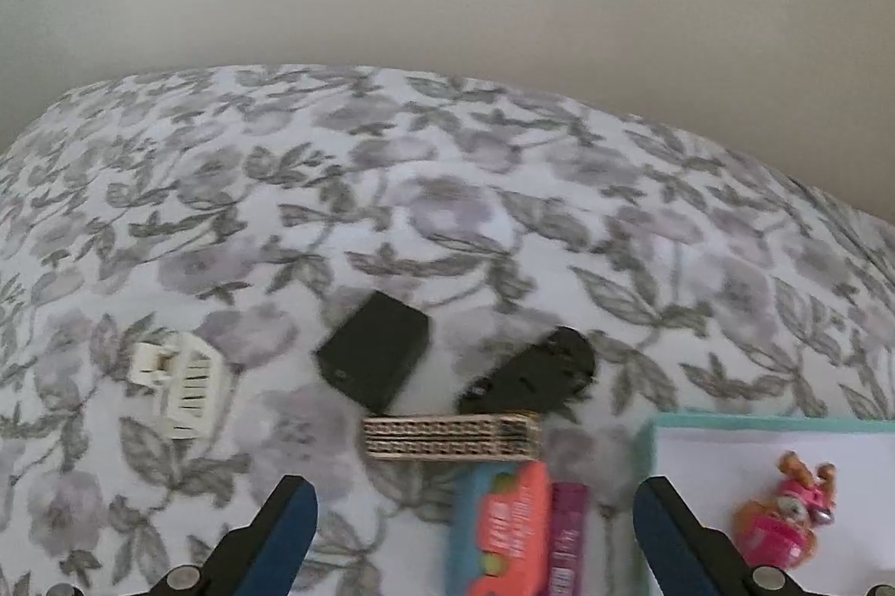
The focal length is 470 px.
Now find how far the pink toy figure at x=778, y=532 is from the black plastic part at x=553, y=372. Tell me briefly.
About 13.7 cm apart.
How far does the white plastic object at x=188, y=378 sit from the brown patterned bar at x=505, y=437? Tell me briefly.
Somewhere around 16.1 cm.
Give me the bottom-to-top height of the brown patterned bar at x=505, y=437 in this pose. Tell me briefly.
I'd say 4.1 cm.
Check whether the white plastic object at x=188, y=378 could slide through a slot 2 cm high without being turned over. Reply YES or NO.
NO
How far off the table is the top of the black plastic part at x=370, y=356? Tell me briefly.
It reaches 2.8 cm.
